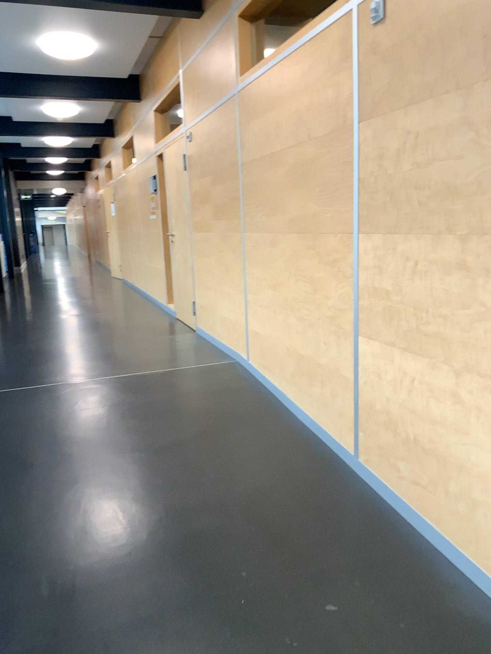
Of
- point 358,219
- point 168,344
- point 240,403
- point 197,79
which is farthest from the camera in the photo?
point 168,344

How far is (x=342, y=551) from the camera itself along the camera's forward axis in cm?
219

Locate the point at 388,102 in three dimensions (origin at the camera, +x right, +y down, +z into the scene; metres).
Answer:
(0.59, -0.90, 2.24)

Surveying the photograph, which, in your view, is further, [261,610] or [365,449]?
[365,449]

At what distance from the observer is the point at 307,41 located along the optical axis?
2.80m

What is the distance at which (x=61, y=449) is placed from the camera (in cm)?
305

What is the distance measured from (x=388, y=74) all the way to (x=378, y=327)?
1.08 meters

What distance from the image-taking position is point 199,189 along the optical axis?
4.89 metres

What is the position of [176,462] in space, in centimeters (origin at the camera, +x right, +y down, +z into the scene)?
(-36, 77, 291)

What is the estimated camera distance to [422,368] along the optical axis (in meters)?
2.21

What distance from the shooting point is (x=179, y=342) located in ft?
16.2

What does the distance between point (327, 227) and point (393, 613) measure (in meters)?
1.79

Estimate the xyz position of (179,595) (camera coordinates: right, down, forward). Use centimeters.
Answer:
(-24, 100, 197)

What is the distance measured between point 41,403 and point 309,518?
212 cm

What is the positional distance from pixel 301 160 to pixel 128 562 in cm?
219

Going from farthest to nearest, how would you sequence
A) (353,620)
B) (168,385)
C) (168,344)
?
(168,344)
(168,385)
(353,620)

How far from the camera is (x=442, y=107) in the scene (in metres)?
1.94

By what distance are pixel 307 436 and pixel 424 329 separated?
50.0 inches

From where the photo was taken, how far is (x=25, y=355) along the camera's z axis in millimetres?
4652

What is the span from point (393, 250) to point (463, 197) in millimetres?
467

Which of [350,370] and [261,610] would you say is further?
[350,370]

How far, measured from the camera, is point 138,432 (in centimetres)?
327

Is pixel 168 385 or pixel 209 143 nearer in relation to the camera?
pixel 168 385
